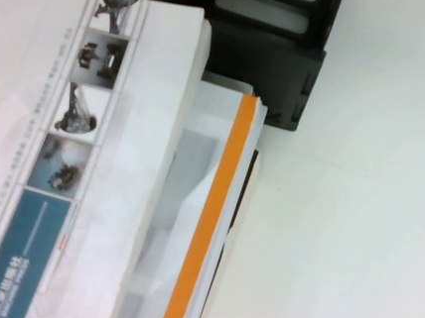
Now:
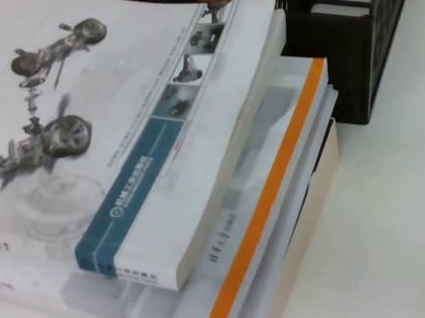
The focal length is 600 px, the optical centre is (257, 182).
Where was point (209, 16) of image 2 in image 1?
[105, 18]
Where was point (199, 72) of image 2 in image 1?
[92, 119]
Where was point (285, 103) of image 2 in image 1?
[204, 161]
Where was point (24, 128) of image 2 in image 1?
out of view
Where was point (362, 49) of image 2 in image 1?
[306, 80]
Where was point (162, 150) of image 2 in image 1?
[41, 248]
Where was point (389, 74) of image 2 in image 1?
[328, 57]
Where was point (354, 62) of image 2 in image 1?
[293, 88]
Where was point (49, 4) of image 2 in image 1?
out of view
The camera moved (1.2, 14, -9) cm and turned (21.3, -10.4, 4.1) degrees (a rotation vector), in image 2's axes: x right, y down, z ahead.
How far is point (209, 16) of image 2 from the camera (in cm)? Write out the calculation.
In image 1: (105, 18)
Lens distortion: small
Without the rotation = (105, 18) rotated by (-21.3, 10.4, -4.1) degrees = (218, 254)
Disparity in y = 254 − 16 = 238 px
Pixels from centre = 254 − 182 = 72 px
Depth = (focal length × move down − pixels from centre × move ahead) / disparity = (600 × 14 − 72 × (-9)) / 238 = (8400 − (-648)) / 238 = 9048 / 238 = 38.0 cm
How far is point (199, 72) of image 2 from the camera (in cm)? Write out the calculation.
In image 1: (92, 119)
Lens distortion: small
Without the rotation = (92, 119) rotated by (-21.3, 10.4, -4.1) degrees = (206, 353)
Disparity in y = 353 − 72 = 281 px
Pixels from centre = 353 − 182 = 171 px
Depth = (focal length × move down − pixels from centre × move ahead) / disparity = (600 × 14 − 171 × (-9)) / 281 = (8400 − (-1539)) / 281 = 9939 / 281 = 35.4 cm
